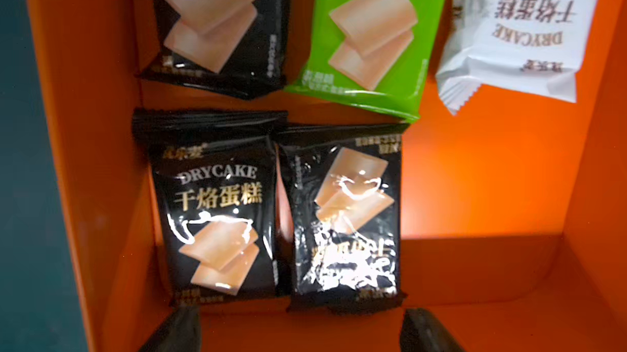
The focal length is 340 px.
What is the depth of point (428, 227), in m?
0.15
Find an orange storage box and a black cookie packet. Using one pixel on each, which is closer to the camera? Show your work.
Orange storage box: pixel (582, 213), depth ≈ 14.6 cm
Black cookie packet: pixel (210, 149), depth ≈ 12.0 cm
Comparison: 12.0 < 14.6
Closer to the camera: black cookie packet
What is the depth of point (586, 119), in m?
0.14
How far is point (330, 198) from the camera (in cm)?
12.5
